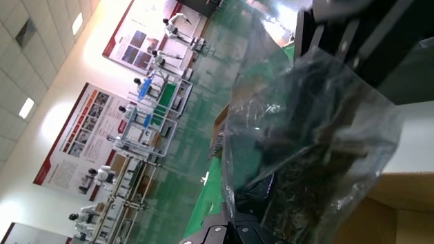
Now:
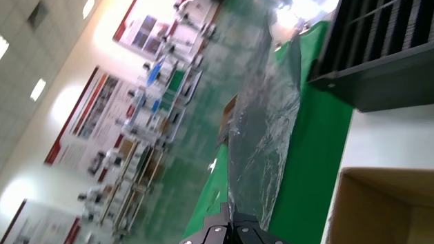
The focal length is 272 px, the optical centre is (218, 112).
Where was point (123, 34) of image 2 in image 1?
[113, 49]
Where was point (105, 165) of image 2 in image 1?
[97, 182]
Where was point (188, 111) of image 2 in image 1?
[180, 124]
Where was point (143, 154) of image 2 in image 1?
[135, 170]
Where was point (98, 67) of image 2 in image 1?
[88, 83]
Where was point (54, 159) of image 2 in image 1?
[43, 179]
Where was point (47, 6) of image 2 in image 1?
[35, 24]
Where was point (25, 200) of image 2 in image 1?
[13, 224]
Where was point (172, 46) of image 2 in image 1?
[163, 60]
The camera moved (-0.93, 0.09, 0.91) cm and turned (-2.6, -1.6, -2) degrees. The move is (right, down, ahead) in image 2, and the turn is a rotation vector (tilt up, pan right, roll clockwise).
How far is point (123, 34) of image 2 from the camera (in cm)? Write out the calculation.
Match in image 1: (113, 49)
Lens distortion: small
Without the rotation = (113, 49) rotated by (2.6, 1.6, 2) degrees = (123, 33)
Shift in y = 33 − 34 = -1 px, too small to triangulate
Estimated depth ≈ 712.7 cm
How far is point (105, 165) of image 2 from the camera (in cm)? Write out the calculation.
Match in image 1: (97, 182)
Lens distortion: small
Without the rotation = (97, 182) rotated by (2.6, 1.6, 2) degrees = (105, 164)
Shift in y = 164 − 165 = -1 px, too small to triangulate
Estimated depth ≈ 659.6 cm
